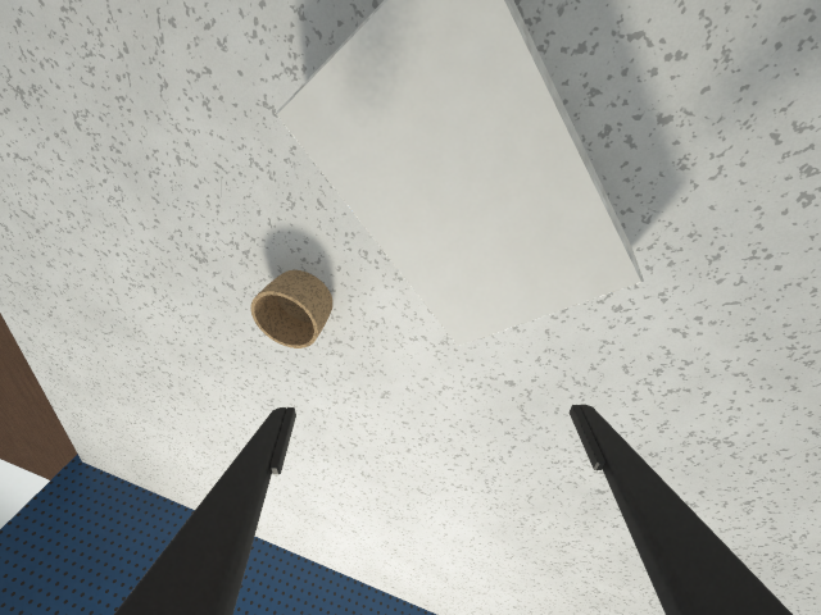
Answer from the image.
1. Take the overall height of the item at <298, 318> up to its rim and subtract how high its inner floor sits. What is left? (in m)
0.018 meters
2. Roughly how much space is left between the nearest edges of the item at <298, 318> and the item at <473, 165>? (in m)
0.055 meters
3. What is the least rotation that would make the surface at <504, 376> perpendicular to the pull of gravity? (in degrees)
0 degrees
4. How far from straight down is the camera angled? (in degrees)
41 degrees
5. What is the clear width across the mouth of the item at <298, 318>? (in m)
0.033 meters
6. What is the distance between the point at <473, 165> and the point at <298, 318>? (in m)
0.137 meters
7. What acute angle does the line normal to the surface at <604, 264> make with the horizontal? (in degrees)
90 degrees
